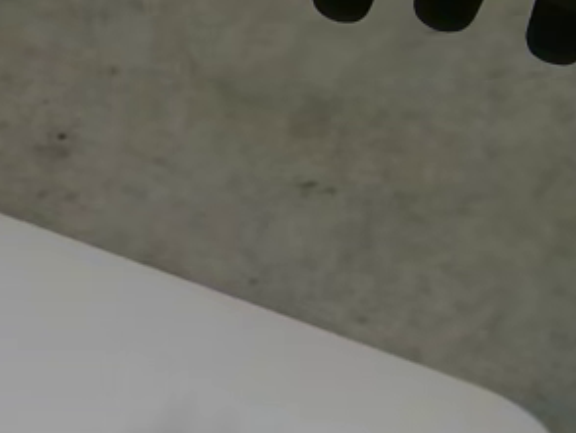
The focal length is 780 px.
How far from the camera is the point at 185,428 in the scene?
373mm

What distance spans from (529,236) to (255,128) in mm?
230

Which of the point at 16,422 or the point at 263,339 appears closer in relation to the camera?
the point at 16,422

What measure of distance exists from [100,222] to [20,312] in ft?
0.658

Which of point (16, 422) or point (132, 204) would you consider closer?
point (16, 422)

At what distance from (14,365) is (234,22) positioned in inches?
13.05

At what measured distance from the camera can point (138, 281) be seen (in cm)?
57.2

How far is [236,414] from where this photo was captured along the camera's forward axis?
0.410m

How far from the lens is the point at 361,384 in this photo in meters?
0.539

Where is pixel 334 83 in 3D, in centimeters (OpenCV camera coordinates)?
(3.3, -9.9, 60.4)

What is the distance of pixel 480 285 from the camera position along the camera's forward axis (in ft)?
2.077

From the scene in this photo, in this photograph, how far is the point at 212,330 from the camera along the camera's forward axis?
1.745ft

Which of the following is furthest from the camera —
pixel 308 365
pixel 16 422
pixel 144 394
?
pixel 308 365

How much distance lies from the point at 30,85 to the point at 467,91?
33.5 cm

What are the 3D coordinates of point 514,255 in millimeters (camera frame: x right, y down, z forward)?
(176, 32, 629)

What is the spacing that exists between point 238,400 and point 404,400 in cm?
16.0

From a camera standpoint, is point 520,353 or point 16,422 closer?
point 16,422

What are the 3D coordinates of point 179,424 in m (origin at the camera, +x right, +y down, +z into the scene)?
(-0.054, 0.104, 0.375)

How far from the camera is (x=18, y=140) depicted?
609mm

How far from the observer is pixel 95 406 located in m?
0.357

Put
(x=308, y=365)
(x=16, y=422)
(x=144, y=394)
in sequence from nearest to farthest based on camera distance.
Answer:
(x=16, y=422) < (x=144, y=394) < (x=308, y=365)

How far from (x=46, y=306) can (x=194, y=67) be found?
23.6 centimetres

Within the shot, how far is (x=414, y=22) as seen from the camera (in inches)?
23.49
